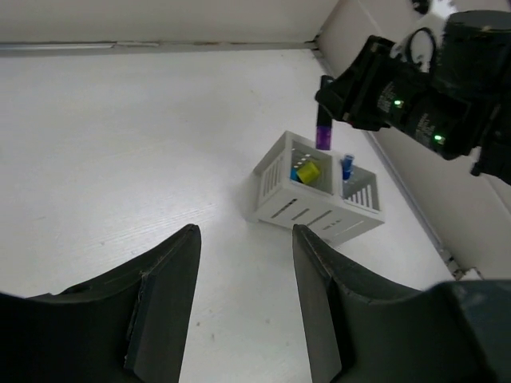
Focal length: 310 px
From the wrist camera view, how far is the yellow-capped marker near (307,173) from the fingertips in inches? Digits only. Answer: 15.0
